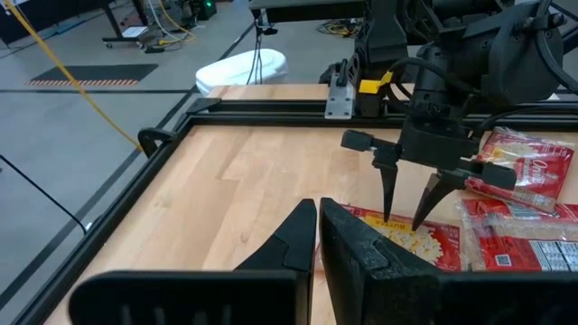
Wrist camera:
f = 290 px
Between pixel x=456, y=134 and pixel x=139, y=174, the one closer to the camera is pixel x=456, y=134.
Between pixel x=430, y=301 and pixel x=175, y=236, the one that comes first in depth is pixel x=430, y=301.
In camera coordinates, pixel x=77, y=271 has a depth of 37 centimetres.
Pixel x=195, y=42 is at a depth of 365 centimetres.
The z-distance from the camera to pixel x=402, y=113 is 53 centimetres.
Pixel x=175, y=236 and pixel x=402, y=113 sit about 43 centimetres from each other.
